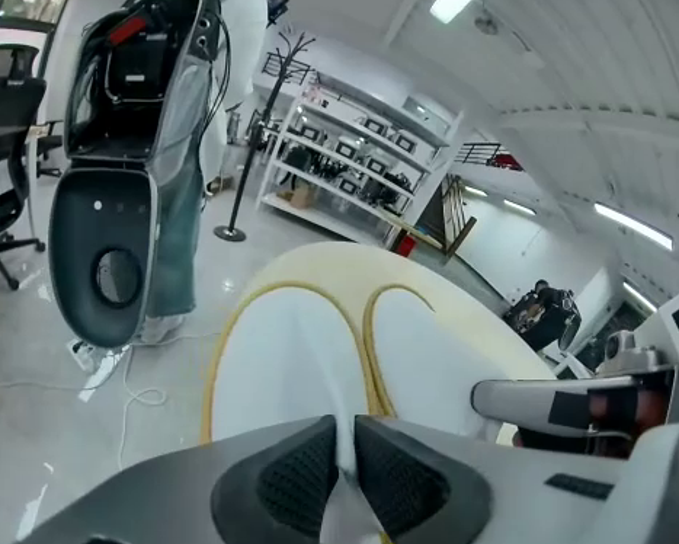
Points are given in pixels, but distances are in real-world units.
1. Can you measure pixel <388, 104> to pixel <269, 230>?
2.14 m.
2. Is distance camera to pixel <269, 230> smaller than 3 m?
Yep.
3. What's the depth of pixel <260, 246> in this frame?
2.10 m.
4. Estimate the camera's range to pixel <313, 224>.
3.33 m.
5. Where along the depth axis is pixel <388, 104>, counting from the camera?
2.45 m.
